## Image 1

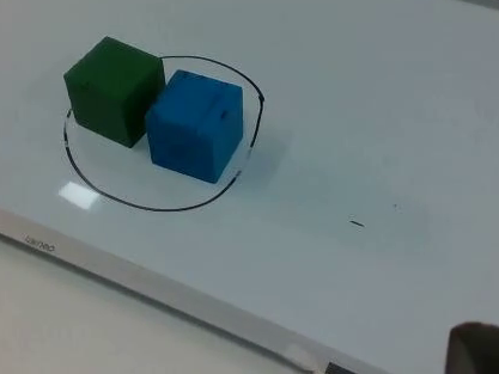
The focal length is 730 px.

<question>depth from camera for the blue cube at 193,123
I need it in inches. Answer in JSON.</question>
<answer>{"value_in": 18.1}</answer>
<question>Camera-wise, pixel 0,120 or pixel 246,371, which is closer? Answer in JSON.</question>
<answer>{"value": "pixel 246,371"}</answer>
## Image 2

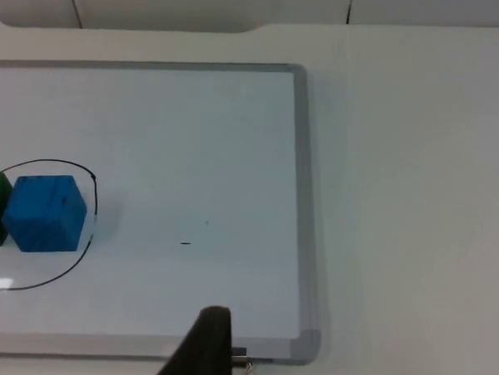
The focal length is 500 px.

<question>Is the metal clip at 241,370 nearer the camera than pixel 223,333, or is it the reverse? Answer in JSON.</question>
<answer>{"value": "pixel 223,333"}</answer>
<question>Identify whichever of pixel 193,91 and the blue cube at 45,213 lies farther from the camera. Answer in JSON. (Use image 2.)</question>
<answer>{"value": "pixel 193,91"}</answer>
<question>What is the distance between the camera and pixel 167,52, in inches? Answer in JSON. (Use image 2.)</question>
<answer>{"value_in": 26.7}</answer>
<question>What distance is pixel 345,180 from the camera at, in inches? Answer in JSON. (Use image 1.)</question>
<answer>{"value_in": 19.8}</answer>
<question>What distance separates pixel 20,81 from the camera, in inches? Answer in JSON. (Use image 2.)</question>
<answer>{"value_in": 25.0}</answer>
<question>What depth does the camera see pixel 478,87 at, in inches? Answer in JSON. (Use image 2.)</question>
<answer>{"value_in": 24.2}</answer>
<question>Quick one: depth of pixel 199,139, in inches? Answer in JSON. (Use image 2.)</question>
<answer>{"value_in": 21.9}</answer>
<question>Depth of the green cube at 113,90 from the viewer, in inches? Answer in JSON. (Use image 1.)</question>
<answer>{"value_in": 19.1}</answer>
